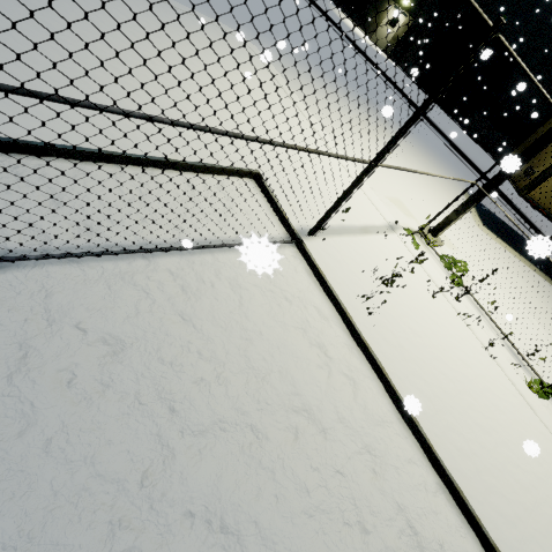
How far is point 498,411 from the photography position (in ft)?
15.7

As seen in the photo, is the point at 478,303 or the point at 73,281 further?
the point at 478,303

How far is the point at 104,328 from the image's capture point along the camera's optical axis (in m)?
2.84

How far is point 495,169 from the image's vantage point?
59.9ft

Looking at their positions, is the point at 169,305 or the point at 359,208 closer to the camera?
the point at 169,305

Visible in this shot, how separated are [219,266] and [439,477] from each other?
3035 millimetres

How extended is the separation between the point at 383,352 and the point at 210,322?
205 cm

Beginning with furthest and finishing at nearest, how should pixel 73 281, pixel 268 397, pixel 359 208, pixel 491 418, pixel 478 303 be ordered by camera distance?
pixel 478 303 > pixel 359 208 > pixel 491 418 > pixel 268 397 > pixel 73 281

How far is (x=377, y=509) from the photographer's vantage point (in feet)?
10.4

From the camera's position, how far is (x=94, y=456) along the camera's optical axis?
2358 millimetres

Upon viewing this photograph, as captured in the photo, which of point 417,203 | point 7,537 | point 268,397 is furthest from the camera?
point 417,203

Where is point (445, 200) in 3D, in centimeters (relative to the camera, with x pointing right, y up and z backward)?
(496, 224, -1053)

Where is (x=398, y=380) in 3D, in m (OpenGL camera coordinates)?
(1.34, -1.12, -4.09)

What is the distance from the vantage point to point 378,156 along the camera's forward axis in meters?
3.94

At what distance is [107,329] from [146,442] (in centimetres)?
86

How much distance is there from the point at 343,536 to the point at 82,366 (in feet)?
7.44

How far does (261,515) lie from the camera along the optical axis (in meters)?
2.68

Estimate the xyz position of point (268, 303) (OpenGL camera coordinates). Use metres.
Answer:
(-0.07, -0.27, -3.93)

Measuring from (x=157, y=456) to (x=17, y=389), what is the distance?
0.95 metres

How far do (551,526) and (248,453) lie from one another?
139 inches

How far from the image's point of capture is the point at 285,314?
13.0 feet

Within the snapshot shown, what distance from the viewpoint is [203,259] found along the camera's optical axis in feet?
12.5

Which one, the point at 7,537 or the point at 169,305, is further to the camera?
the point at 169,305
